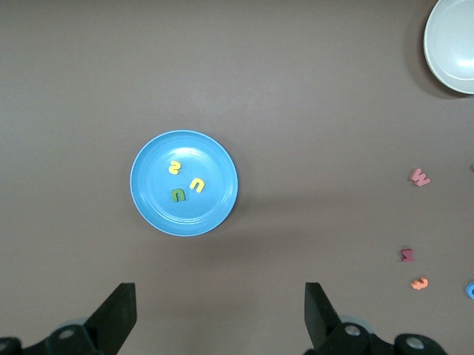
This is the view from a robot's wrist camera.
**Which way is the blue plate at (185, 206), left or right of the gripper jaws?**
left

**Range to the blue plate at (185, 206) (cm)? Number only.**
54.8

